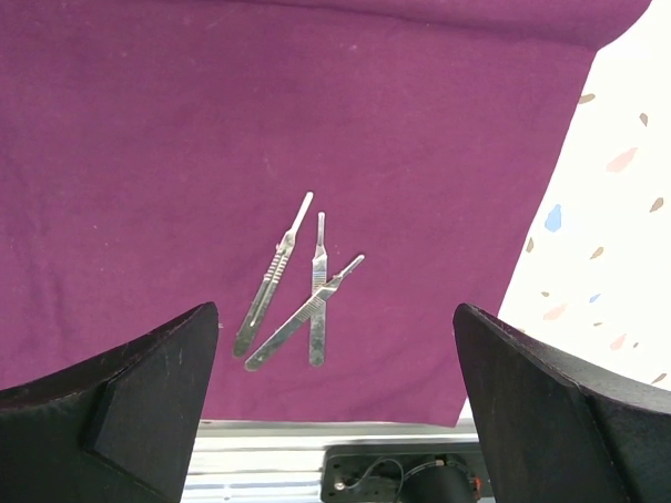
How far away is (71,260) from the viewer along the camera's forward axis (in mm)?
265

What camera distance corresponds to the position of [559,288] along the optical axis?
1.049 ft

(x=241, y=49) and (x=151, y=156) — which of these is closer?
(x=241, y=49)

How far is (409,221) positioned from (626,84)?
5.81 inches

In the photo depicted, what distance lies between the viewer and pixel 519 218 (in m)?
0.286

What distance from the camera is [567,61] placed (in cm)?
24.1

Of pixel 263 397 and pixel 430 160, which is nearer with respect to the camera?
pixel 430 160

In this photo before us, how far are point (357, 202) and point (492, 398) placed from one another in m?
0.172

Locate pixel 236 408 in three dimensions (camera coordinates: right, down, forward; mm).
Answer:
(-77, 123, 338)

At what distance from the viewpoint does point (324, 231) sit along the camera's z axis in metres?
0.274

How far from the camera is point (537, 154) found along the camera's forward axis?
0.265 m

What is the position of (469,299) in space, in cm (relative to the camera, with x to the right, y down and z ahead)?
(9.7, 3.5, 31.3)

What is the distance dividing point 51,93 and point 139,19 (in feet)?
0.196

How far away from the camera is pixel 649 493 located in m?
0.059

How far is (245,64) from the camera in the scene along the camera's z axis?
225 mm

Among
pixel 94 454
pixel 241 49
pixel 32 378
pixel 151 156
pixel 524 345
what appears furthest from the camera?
pixel 32 378

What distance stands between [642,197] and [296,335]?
0.836 ft

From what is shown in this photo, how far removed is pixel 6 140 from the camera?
22.9 cm

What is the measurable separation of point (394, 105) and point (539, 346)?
17.5cm

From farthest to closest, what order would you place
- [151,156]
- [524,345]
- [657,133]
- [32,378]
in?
1. [32,378]
2. [657,133]
3. [151,156]
4. [524,345]

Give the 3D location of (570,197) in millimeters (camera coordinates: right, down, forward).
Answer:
(154, -35, 284)

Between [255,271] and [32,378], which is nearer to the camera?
[255,271]

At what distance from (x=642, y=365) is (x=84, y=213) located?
446mm
